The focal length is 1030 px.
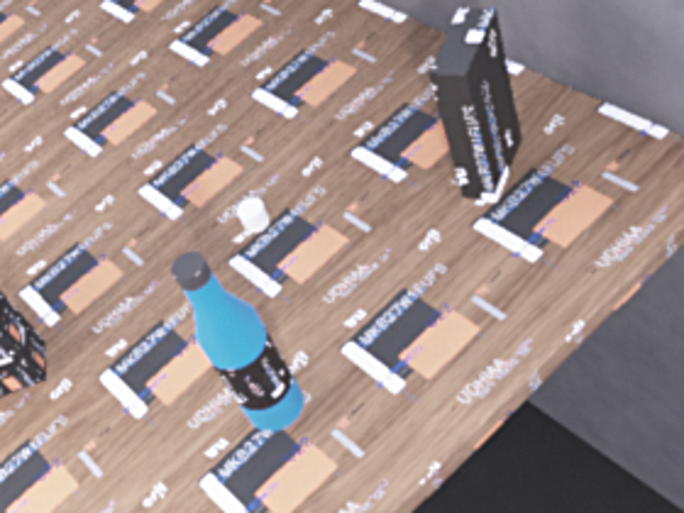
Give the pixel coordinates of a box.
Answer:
[477,103]

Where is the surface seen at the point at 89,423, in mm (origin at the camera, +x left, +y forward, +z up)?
(268, 1073, -178)

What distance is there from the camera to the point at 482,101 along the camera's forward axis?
1.02 meters

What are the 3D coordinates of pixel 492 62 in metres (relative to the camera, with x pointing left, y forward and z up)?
(-0.145, 1.033, 0.189)

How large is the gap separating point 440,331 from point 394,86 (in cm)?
36.7

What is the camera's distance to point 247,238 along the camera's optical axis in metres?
1.18

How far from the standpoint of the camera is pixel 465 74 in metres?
0.97

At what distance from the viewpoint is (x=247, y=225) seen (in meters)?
1.17

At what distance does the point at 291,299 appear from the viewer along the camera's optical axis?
3.621 ft

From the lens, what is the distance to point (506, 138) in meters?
1.11

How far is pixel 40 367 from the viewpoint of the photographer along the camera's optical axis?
112.1 centimetres

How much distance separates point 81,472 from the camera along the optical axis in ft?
3.40

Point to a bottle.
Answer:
(238, 348)
